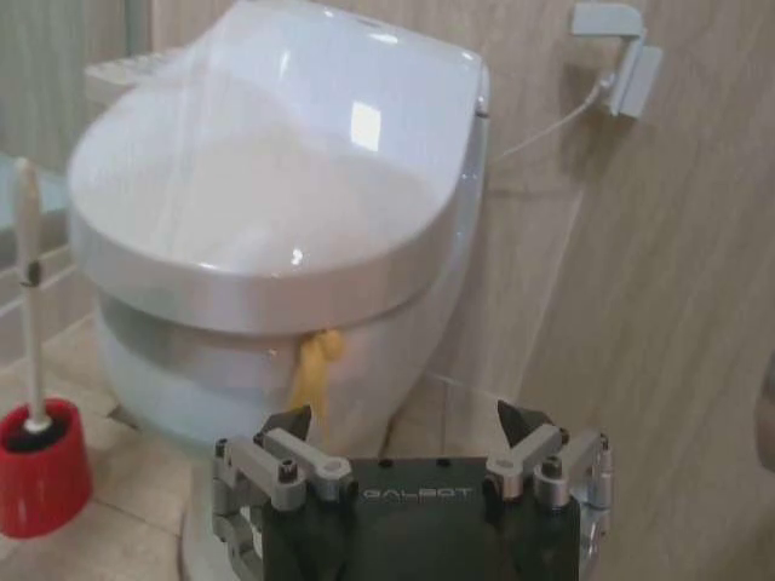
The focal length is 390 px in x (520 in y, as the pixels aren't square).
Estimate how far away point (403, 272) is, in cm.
32.4
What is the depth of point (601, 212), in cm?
81.1
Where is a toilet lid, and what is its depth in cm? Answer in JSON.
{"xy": [264, 190], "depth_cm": 31.1}
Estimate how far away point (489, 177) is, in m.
0.887
